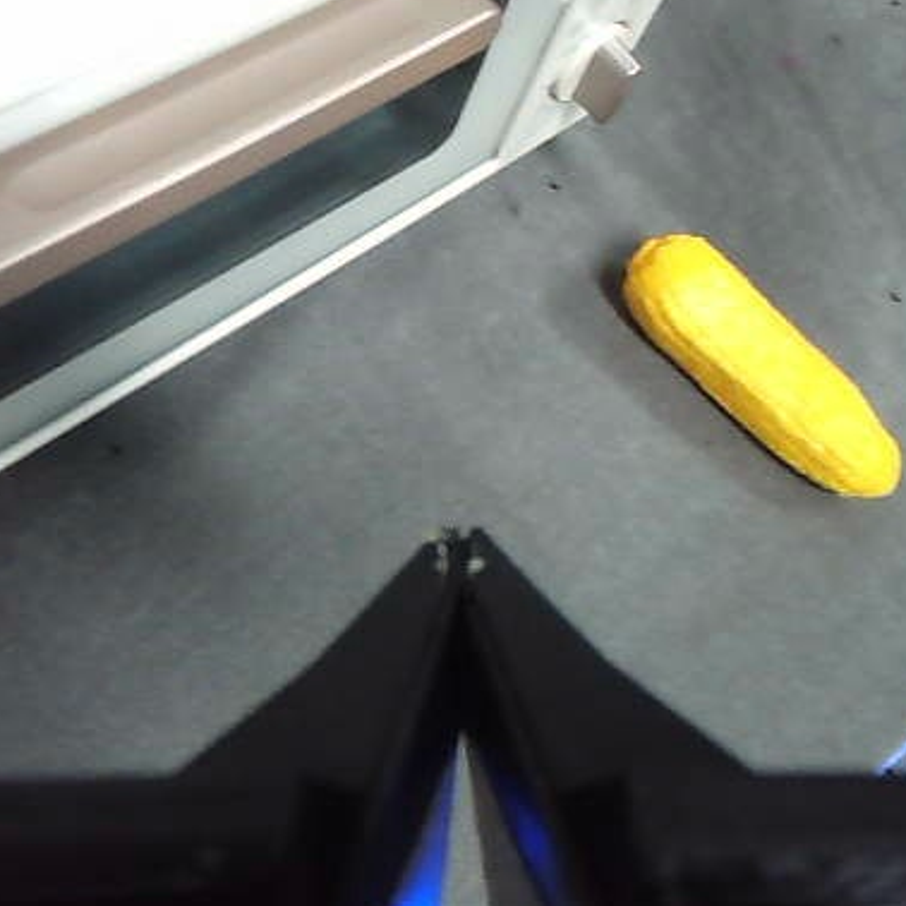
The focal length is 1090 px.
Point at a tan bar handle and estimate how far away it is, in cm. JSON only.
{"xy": [5, 224], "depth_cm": 20.2}
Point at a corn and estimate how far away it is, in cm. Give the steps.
Position in the image: (693, 303)
Edge pixels: (638, 250), (887, 493)
Size in the image = sqrt((887 - 638)^2 + (493 - 250)^2) = 348 px
Physical size ≈ 13.8 cm
Distance = focal length * physical size / size in the image = 1090 * 13.8 / 348 = 43.2 cm
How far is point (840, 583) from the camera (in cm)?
42.8
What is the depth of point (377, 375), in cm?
41.9
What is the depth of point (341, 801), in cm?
6.8
